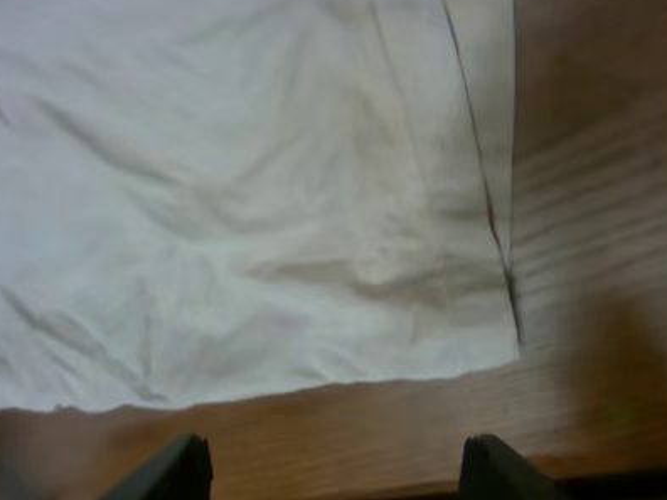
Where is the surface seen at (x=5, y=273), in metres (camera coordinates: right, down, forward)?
(-0.209, 0.015, 0.347)

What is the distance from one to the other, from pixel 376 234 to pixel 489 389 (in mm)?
112

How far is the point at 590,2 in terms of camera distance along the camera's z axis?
203 millimetres

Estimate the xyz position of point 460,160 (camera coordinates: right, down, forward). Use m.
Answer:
(0.057, -0.040, 0.245)

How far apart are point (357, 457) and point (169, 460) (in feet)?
0.98

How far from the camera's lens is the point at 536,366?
28.5cm

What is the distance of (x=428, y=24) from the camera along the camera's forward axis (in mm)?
222

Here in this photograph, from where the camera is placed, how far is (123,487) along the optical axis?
0.07 metres

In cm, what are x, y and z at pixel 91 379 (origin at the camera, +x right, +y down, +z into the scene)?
(-15.8, 8.5, 35.4)

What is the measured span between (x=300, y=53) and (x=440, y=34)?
0.06 meters

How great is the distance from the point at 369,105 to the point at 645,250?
0.14 metres

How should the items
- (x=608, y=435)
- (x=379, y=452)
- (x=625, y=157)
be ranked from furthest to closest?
(x=379, y=452) → (x=608, y=435) → (x=625, y=157)

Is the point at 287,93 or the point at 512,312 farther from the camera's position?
the point at 512,312

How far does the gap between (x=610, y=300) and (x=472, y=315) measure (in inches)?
2.52

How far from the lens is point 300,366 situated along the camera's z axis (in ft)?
1.04

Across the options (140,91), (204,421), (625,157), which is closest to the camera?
(625,157)

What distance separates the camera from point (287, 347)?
31.5 cm

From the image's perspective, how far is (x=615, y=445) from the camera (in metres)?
0.29

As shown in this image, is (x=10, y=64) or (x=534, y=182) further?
(x=10, y=64)

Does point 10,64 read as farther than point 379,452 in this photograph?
No

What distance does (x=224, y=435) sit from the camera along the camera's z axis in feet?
1.25

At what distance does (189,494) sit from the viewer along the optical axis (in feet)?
0.28

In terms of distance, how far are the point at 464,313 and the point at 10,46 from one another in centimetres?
26.5
